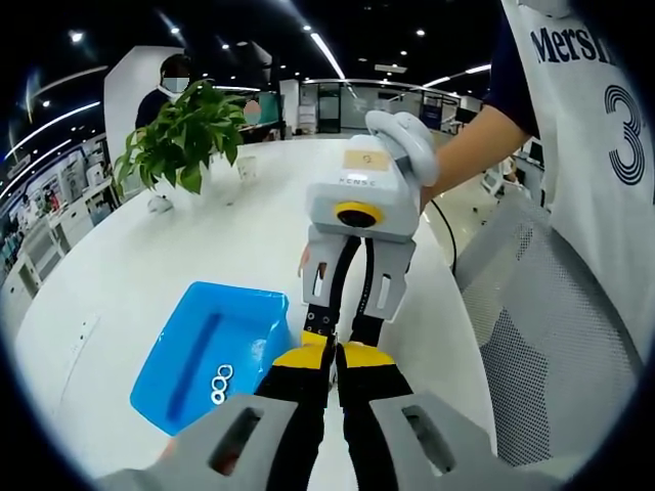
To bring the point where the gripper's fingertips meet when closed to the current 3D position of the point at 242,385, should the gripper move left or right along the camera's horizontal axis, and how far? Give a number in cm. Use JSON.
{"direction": "left", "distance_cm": 9.2}

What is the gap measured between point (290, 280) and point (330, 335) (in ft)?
0.512

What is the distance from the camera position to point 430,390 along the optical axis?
16.4cm

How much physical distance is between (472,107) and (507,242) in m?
6.899

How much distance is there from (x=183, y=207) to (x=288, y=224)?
374 millimetres

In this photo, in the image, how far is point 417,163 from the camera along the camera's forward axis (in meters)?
0.114

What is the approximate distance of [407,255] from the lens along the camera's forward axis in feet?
0.516

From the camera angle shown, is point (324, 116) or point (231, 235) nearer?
point (231, 235)

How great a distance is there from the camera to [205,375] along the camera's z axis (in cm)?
16.8

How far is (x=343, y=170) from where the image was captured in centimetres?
11.1

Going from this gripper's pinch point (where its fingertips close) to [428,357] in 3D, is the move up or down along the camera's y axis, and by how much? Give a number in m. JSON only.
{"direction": "down", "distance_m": 0.062}

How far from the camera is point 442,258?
33.6 cm

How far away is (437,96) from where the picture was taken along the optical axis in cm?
452.0

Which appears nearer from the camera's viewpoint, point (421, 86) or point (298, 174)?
point (298, 174)

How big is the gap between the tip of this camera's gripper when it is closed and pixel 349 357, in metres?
0.022

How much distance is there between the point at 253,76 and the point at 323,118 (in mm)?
4946

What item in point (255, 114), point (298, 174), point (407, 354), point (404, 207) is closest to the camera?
point (404, 207)

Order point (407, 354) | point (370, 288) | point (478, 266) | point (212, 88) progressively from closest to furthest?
point (370, 288)
point (407, 354)
point (478, 266)
point (212, 88)

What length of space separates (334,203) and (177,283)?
0.310 metres

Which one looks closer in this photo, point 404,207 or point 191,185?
point 404,207

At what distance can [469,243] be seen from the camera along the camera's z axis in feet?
0.982

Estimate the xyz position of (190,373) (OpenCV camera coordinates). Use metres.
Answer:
(-0.152, 0.137, 0.166)

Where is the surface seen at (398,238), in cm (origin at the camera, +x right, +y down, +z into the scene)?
(4.8, -0.6, 15.2)

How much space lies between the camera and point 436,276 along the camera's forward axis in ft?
0.989

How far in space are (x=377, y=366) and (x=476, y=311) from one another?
27.2cm

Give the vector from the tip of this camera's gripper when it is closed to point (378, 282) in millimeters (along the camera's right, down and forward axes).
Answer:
(31, -32, 41)

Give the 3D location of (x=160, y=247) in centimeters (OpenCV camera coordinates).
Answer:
(-37.5, 0.1, 36.3)
